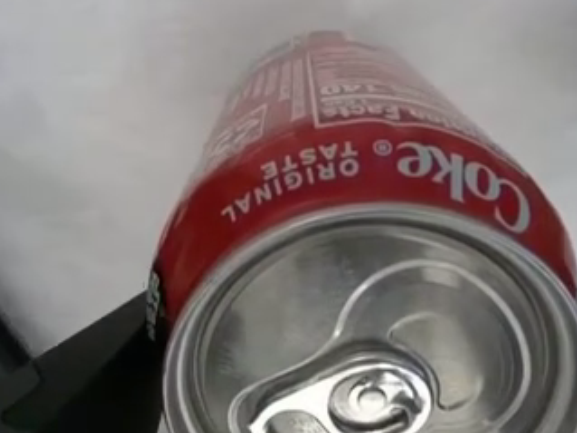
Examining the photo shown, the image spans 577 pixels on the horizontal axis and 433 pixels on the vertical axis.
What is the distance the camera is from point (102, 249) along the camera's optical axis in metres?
0.225

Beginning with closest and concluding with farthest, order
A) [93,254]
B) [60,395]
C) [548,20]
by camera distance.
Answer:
1. [60,395]
2. [548,20]
3. [93,254]

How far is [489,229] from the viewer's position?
0.237ft

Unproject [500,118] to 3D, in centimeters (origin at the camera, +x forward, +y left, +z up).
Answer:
(21.2, -7.6, 3.5)

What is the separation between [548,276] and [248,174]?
1.62 inches

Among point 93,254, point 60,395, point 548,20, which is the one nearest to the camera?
point 60,395

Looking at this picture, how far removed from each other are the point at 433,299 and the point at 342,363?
0.014m

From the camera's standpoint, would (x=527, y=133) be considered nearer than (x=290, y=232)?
No

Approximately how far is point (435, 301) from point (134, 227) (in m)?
0.164

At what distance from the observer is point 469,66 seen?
0.670 ft

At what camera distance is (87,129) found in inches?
8.08

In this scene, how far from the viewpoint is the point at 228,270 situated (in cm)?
7.4

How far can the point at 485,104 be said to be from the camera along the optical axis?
210 mm

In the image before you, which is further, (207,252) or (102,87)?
(102,87)

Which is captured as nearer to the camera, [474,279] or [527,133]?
[474,279]

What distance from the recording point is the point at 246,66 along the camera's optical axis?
199 millimetres

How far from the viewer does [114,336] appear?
0.081 m

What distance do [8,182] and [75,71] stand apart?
50mm

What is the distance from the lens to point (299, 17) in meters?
0.194

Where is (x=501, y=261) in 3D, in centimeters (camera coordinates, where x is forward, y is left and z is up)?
(7.4, -2.7, -0.6)

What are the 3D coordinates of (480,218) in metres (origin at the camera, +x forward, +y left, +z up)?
(0.073, -0.023, 0.000)

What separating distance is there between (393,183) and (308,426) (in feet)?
0.119

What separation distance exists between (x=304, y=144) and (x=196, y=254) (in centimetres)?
2.2
